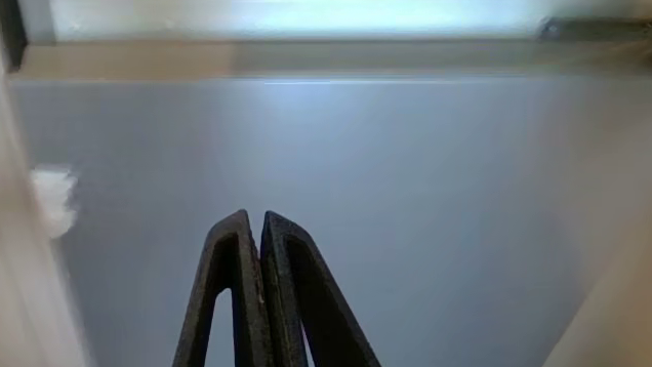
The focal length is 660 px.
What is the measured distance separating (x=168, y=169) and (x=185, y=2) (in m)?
0.152

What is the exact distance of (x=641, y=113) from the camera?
677 millimetres

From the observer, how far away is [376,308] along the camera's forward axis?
0.818m

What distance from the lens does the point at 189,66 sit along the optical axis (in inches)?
23.01

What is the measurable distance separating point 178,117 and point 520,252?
415mm

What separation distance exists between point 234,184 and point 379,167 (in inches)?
5.55

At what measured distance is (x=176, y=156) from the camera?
24.63 inches

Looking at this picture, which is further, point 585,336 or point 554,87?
point 585,336

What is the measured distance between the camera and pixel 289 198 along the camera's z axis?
67.7 centimetres

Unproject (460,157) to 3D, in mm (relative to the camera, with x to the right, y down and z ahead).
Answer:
(124, -24, 678)

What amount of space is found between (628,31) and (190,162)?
0.405m

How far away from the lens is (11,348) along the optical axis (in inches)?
36.58

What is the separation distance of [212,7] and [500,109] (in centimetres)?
27.3

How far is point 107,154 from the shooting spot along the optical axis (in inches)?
24.11

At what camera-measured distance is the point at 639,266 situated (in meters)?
0.957

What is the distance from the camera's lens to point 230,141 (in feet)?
2.046

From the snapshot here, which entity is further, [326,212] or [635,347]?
[635,347]

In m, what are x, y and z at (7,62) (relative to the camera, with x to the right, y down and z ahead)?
(-0.312, -0.122, 0.630)

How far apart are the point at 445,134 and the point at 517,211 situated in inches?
5.62

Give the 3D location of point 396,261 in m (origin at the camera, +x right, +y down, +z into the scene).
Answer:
(0.075, 0.087, 0.767)

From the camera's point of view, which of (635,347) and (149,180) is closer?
(149,180)
